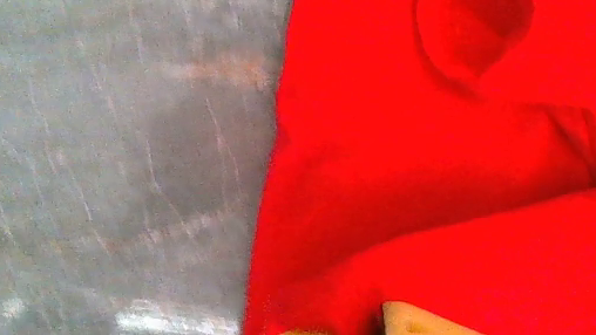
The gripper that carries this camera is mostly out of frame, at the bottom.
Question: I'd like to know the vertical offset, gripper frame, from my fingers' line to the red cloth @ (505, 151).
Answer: Up by 0.006 m

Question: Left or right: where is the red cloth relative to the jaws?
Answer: Right

